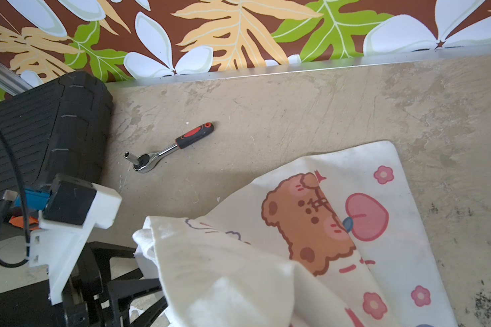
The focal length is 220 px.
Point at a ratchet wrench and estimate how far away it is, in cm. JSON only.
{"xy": [170, 149], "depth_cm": 38.4}
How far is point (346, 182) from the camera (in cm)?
29.9
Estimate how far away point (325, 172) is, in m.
0.31
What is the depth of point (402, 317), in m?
0.23
